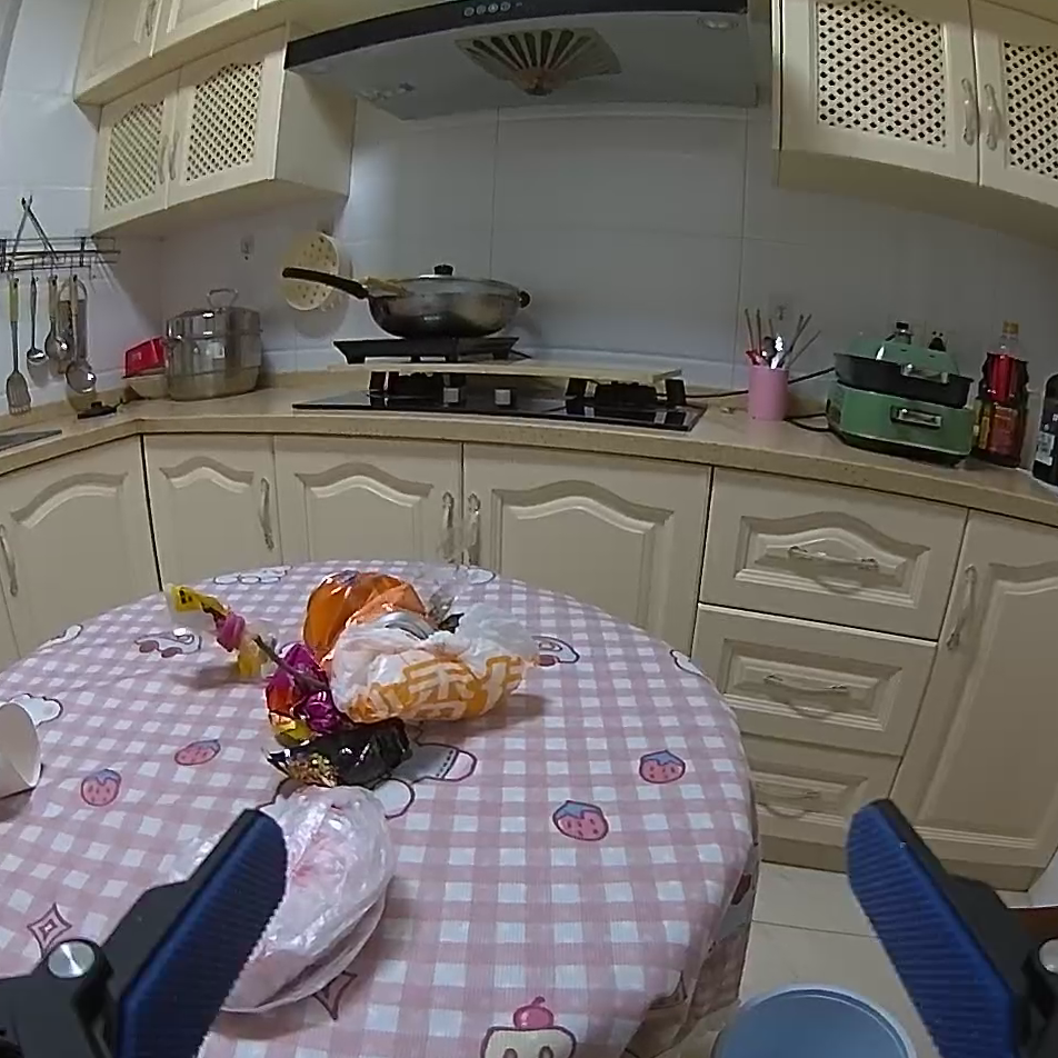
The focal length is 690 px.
**Question:** the spot where the plastic bag at (443, 675) is: what camera-relative move (left/right, up/down, forward/back) gets the pink checked cloth at (572, 891) there? Report lengths in mm. Positive means right and up and forward.
**Answer:** -72, +91, +94

**Question:** Given a maximum jaw aperture of 30 mm, is the plastic bag at (443, 675) too wide to be grasped between the jaws? (yes/no)
**Answer:** yes

